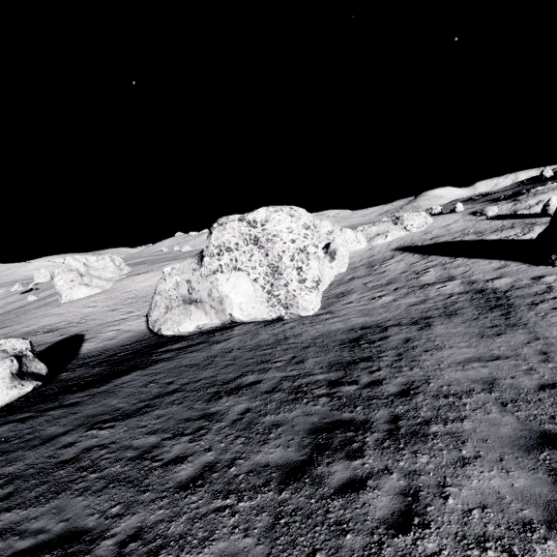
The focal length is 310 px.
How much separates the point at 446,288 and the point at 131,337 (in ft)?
88.2

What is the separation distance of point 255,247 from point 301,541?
15259 mm

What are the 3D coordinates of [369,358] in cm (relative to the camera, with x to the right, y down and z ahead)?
(333, 292, 1154)

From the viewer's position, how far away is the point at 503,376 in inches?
345

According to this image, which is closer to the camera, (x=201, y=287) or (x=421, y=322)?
(x=421, y=322)

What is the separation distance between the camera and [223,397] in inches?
411

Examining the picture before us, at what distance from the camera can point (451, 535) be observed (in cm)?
461

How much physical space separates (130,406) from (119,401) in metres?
1.00

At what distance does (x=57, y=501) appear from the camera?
6.68 meters

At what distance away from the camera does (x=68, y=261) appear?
5784 cm

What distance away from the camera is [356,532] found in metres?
4.88

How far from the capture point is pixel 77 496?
6.73 metres

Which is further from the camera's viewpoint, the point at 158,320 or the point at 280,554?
the point at 158,320

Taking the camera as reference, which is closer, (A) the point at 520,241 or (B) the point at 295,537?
(B) the point at 295,537

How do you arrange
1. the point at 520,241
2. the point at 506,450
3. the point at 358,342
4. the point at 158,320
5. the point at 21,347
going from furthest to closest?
the point at 520,241 > the point at 158,320 > the point at 21,347 > the point at 358,342 > the point at 506,450

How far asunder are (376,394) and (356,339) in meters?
4.95

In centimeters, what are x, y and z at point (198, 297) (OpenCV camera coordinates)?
(-538, 126, 2068)

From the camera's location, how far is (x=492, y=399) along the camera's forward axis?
7.78m

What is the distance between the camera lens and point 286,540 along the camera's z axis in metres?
4.94

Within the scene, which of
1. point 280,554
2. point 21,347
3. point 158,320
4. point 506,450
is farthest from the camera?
point 158,320

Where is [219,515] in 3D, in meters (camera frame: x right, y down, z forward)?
(-1.04, 4.19, 5.60)

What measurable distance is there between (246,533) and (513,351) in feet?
31.5

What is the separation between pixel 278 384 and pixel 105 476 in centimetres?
539
